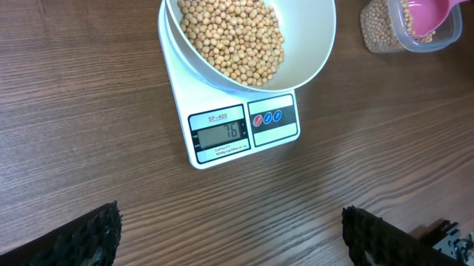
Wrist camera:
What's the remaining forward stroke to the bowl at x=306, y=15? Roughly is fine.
22 cm
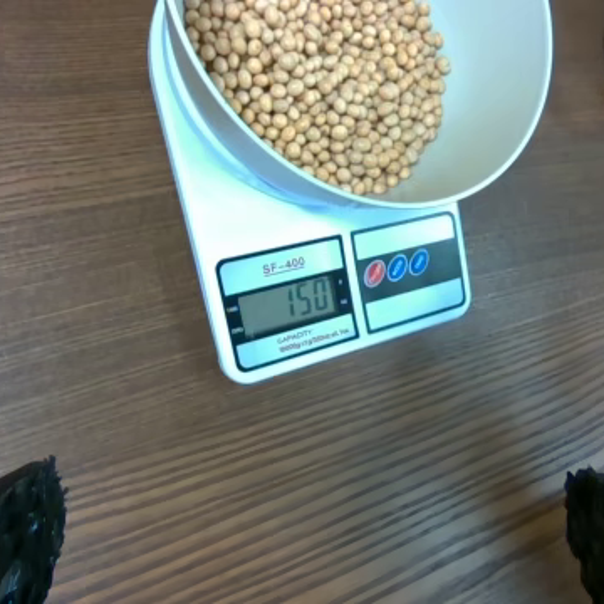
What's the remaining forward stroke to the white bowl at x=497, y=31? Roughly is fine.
22 cm
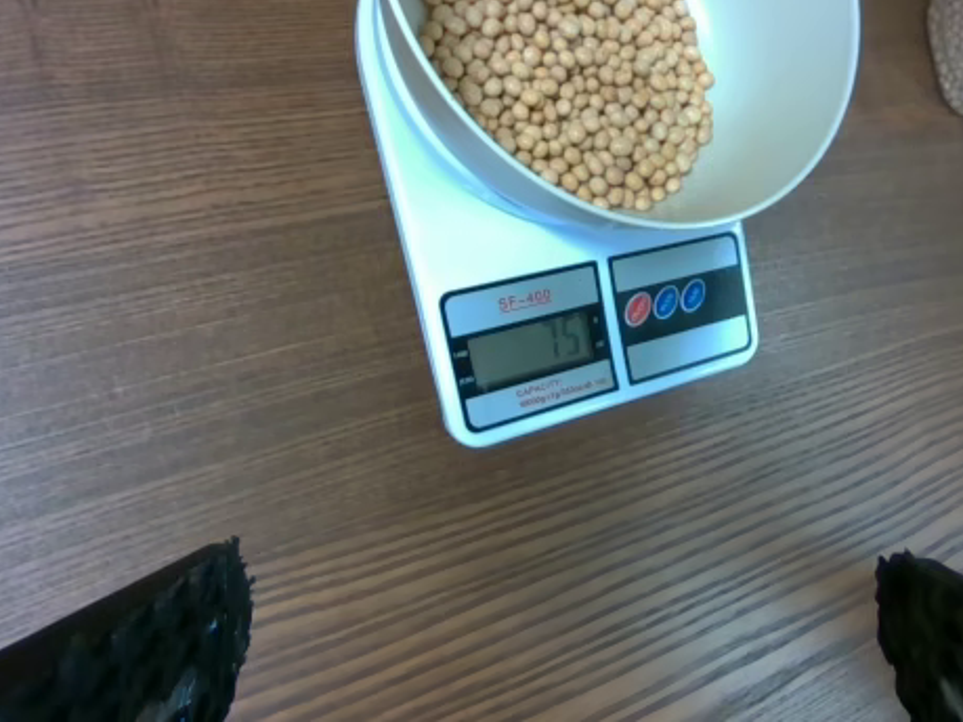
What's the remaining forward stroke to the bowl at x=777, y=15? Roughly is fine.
22 cm
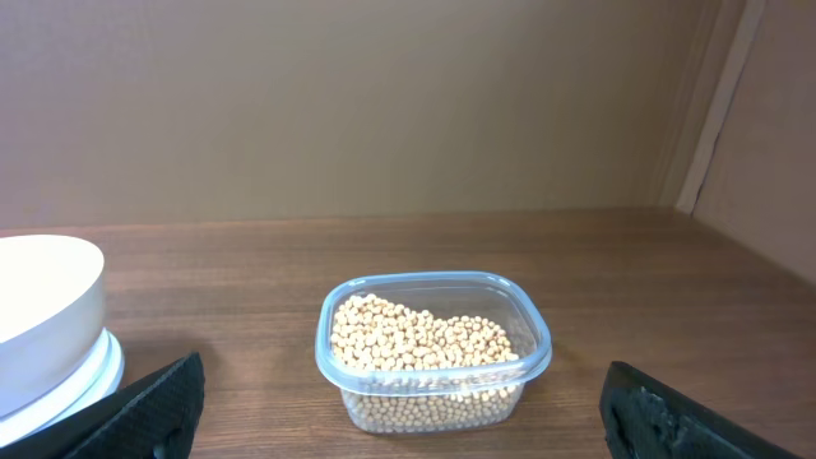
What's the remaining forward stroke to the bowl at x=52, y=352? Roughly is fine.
13 cm
